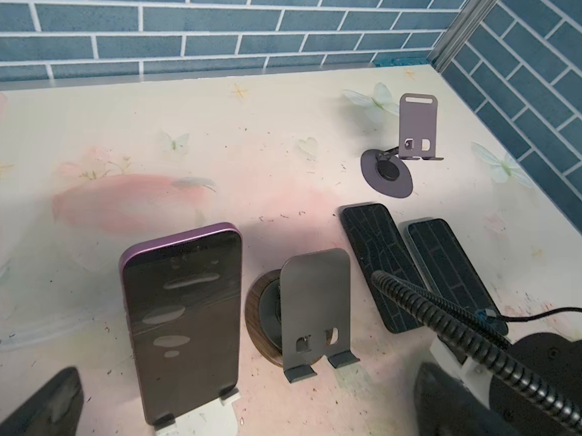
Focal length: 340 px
[request] which direction should the robot hand go, and how much, to face the white phone stand seen at <199, 428> straight on
In centimeters, please. Format: JSON Positive means left and up.
[reply] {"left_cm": 4.0, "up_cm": -21.0}
[request] How far must I translate sideways so my jaws align with the wooden disc seen at <257, 325>? In centimeters, please. Format: JSON Count left as positive.
[reply] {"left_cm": -0.9}
[request] From the wrist camera view, is the purple-edged phone seen at <184, 313> on the gripper's left side? Format: JSON
[reply] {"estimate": true}
[request] How far across, left or right, is the purple-grey stand seen at <418, 127> from the jaws? In centimeters, please. Format: JSON Count left as positive.
[reply] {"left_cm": -22.3}
[request] Suppose you drive the end effector forward by 20 centimetres. Would you still come up short of the white phone stand seen at <199, 428>? Format: JSON
[reply] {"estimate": false}
